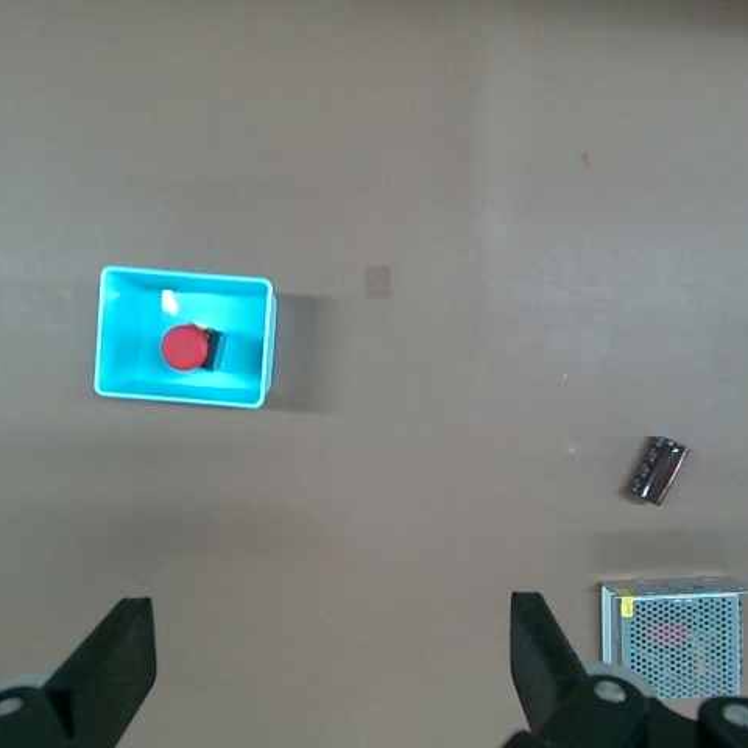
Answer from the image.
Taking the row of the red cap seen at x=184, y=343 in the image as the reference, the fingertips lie below it.
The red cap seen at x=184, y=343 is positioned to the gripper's left.
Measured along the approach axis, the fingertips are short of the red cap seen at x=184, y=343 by 13 inches.
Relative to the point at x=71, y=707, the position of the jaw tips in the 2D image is higher.
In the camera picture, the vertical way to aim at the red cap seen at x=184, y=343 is up.
